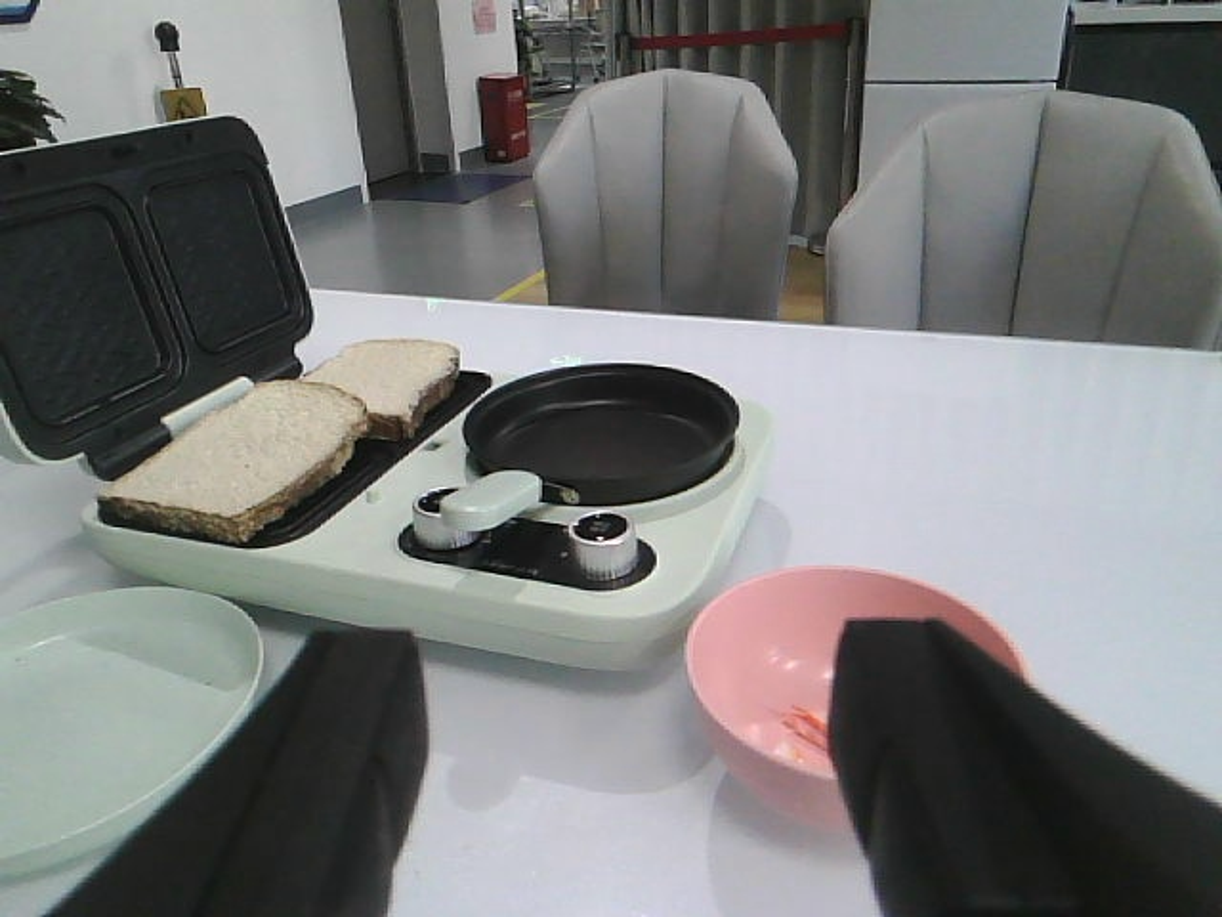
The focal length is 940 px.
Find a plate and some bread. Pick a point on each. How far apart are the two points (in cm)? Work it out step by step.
Plate: at (125, 682), depth: about 47.0 cm
Bread: at (260, 453), depth: about 53.5 cm
Gap in the image plane: about 12.0 cm
Depth gap = 53.5 - 47.0 = 6.5 cm
Straight-line distance = sqrt(gap in the image plane^2 + depth gap^2) = sqrt(12.0^2 + 6.5^2) = 13.6 cm
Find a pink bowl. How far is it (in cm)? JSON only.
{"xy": [760, 640], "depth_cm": 42.0}
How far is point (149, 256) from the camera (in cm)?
58.8
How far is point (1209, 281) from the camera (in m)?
1.070
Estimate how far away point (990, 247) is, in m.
1.265
